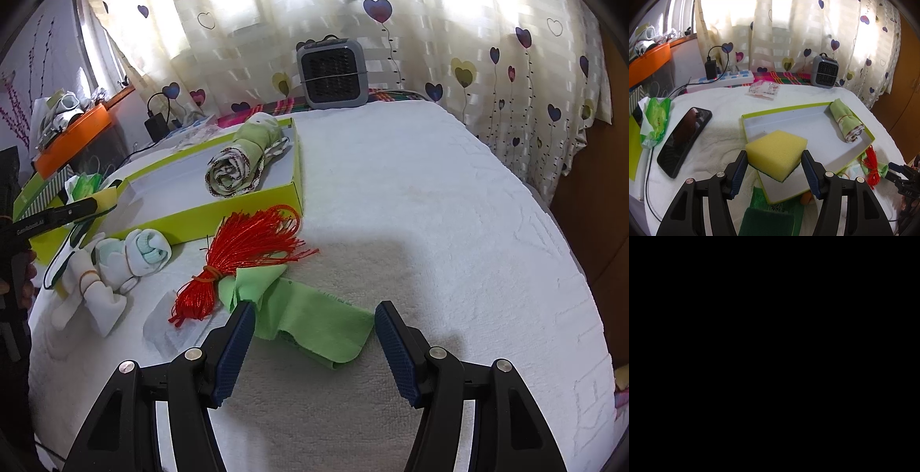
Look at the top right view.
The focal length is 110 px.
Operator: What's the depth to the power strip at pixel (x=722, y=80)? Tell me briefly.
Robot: The power strip at pixel (x=722, y=80) has a depth from the camera of 0.336 metres.
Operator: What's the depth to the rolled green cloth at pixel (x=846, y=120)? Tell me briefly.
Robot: The rolled green cloth at pixel (x=846, y=120) has a depth from the camera of 0.211 metres.
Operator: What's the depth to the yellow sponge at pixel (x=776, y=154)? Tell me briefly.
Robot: The yellow sponge at pixel (x=776, y=154) has a depth from the camera of 0.105 metres.
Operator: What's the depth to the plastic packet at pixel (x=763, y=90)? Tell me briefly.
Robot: The plastic packet at pixel (x=763, y=90) has a depth from the camera of 0.301 metres.
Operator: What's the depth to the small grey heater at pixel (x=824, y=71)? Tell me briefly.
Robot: The small grey heater at pixel (x=824, y=71) has a depth from the camera of 0.376 metres.
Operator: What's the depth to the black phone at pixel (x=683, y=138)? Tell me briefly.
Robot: The black phone at pixel (x=683, y=138) has a depth from the camera of 0.163 metres.
